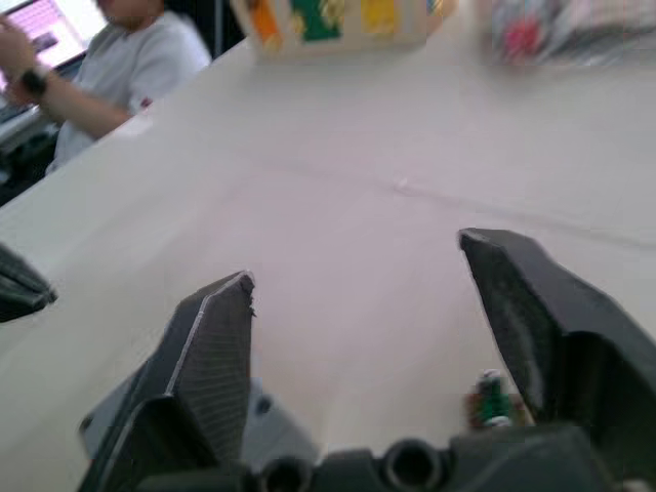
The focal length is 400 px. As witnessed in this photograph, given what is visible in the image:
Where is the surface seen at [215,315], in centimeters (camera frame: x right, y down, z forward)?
(-2.3, 1.4, 8.0)

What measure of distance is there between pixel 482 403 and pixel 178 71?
0.897 m

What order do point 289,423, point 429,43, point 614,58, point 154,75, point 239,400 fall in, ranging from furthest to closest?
point 154,75, point 429,43, point 614,58, point 289,423, point 239,400

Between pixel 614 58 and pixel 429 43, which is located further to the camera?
pixel 429 43

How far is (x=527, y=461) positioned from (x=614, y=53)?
0.375 metres

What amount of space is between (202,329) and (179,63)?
0.925 m

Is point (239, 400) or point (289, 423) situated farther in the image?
point (289, 423)

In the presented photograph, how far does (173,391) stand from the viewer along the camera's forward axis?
6.1cm

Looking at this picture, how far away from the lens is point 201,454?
0.067 m

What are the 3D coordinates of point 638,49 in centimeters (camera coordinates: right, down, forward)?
(23.6, -15.1, 31.3)

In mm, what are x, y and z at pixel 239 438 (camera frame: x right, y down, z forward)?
(-19, 39, 81)

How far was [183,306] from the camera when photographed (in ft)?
0.256

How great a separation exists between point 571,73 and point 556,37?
1.28 inches

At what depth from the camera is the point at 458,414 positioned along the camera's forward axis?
6.78 inches

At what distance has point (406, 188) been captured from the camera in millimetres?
294

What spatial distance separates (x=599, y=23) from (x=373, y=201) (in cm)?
24.2

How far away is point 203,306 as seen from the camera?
77 millimetres

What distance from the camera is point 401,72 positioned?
42.3cm

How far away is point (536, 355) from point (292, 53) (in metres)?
0.544

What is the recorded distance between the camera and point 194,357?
0.224ft

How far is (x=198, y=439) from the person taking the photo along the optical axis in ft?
0.213

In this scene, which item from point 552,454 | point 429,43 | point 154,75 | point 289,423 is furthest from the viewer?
point 154,75

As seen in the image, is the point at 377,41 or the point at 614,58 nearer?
the point at 614,58
